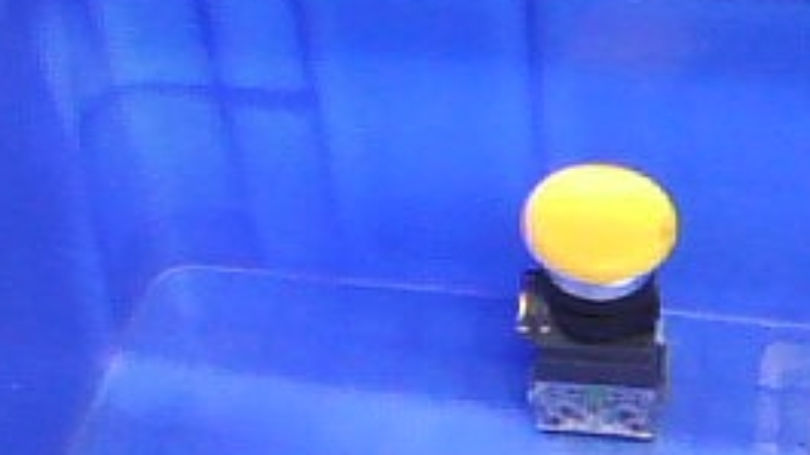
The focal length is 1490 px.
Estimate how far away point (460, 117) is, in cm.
39.9
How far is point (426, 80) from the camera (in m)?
0.394
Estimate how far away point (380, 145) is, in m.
0.413
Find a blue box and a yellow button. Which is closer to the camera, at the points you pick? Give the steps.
Blue box: pixel (132, 196), depth ≈ 44.0 cm
Yellow button: pixel (603, 224), depth ≈ 36.3 cm
Comparison: 36.3 < 44.0
Closer to the camera: yellow button
